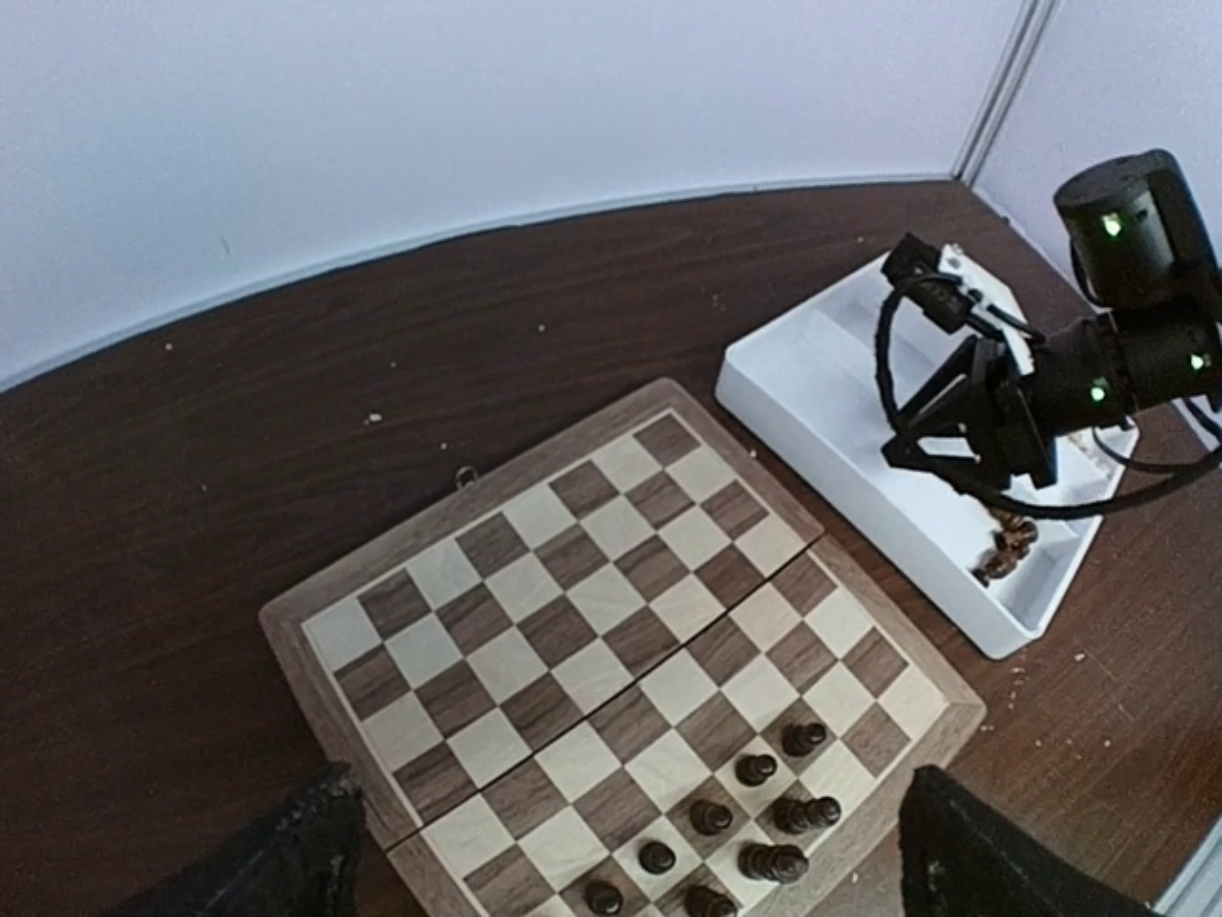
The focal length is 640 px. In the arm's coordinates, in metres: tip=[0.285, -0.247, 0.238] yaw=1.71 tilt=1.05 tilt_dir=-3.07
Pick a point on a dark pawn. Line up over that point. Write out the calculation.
Dark pawn: pixel (770, 864)
Going straight down, the gripper lands at: (583, 855)
Error right in the image ≈ 0.073 m
Error up in the image ≈ -0.007 m
Image right, in the arm's axes = (cos(yaw), sin(yaw)) = (cos(1.71), sin(1.71)) = (-0.139, 0.990)
Image up, in the arm's axes = (-sin(yaw), cos(yaw)) = (-0.990, -0.139)
Move = error right × image right + error up × image up = 0.073 × (-0.139, 0.990) + (-0.007) × (-0.990, -0.139) = (-0.003, 0.073) m
Goal = tip + move = (0.285, -0.247) + (-0.003, 0.073) = (0.282, -0.174) m
Distance to move = √((-0.003)² + 0.073²) = 0.073 m
Lined up before moving (within 0.02 m)? 0.073 ≥ 0.02, so no
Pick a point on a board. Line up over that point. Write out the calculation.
Board: pixel (548, 663)
Going straight down, the gripper lands at: (583, 855)
Error right in the image ≈ -0.019 m
Error up in the image ≈ 0.093 m
Image right, in the arm's axes = (cos(yaw), sin(yaw)) = (cos(1.71), sin(1.71)) = (-0.139, 0.990)
Image up, in the arm's axes = (-sin(yaw), cos(yaw)) = (-0.990, -0.139)
Move = error right × image right + error up × image up = -0.019 × (-0.139, 0.990) + 0.093 × (-0.990, -0.139) = (-0.089, -0.032) m
Goal = tip + move = (0.285, -0.247) + (-0.089, -0.032) = (0.196, -0.279) m
Distance to move = √((-0.089)² + (-0.032)²) = 0.095 m
Lined up before moving (within 0.02 m)? 0.095 ≥ 0.02, so no
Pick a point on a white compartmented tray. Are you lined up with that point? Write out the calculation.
White compartmented tray: pixel (795, 381)
Going straight down, the gripper lands at: (583, 855)
Error right in the image ≈ 0.143 m
Error up in the image ≈ 0.311 m
Image right, in the arm's axes = (cos(yaw), sin(yaw)) = (cos(1.71), sin(1.71)) = (-0.139, 0.990)
Image up, in the arm's axes = (-sin(yaw), cos(yaw)) = (-0.990, -0.139)
Move = error right × image right + error up × image up = 0.143 × (-0.139, 0.990) + 0.311 × (-0.990, -0.139) = (-0.328, 0.098) m
Goal = tip + move = (0.285, -0.247) + (-0.328, 0.098) = (-0.043, -0.149) m
Distance to move = √((-0.328)² + 0.098²) = 0.342 m
Lined up (within 0.02 m)? 0.342 ≥ 0.02, so no
